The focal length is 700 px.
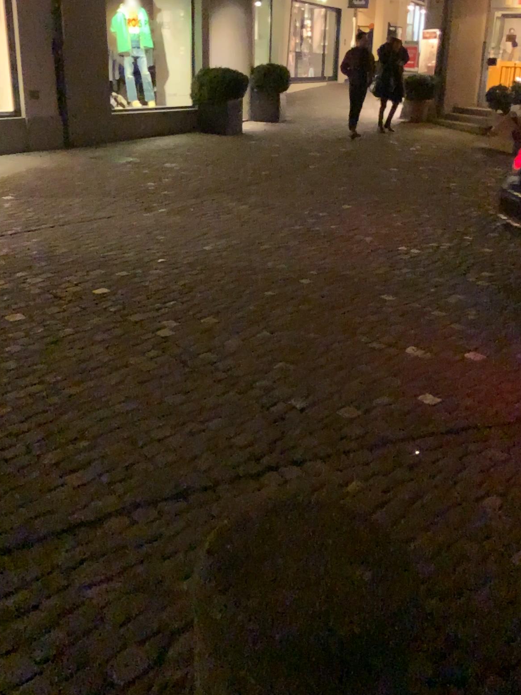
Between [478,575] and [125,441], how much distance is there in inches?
55.8

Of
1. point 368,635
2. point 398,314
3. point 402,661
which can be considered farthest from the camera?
point 398,314

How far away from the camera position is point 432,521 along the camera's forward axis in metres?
2.36

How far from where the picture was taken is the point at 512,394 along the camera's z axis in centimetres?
329

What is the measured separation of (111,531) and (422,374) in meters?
1.79

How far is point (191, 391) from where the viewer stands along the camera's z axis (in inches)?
127

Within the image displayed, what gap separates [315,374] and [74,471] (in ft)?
4.25

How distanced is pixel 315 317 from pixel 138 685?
2661 millimetres

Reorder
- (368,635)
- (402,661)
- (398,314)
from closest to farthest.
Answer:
(368,635) → (402,661) → (398,314)

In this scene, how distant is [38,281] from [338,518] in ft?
11.1

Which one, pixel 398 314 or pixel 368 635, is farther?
pixel 398 314

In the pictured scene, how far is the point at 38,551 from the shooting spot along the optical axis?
219 centimetres

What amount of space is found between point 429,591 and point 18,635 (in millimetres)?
1116

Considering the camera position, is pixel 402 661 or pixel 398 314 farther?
pixel 398 314

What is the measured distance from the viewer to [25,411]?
3012mm

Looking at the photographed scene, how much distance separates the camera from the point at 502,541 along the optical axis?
7.40 ft

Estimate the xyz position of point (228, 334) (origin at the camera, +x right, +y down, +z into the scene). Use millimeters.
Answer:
(-174, -69, 3851)

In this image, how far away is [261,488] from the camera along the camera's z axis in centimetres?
256

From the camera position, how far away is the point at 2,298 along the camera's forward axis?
14.0ft

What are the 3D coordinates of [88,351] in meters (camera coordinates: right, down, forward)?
(-0.87, 0.02, 3.59)

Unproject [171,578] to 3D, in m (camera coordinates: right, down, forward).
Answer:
(-0.26, 0.68, 2.10)

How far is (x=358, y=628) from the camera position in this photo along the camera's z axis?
1.40 m
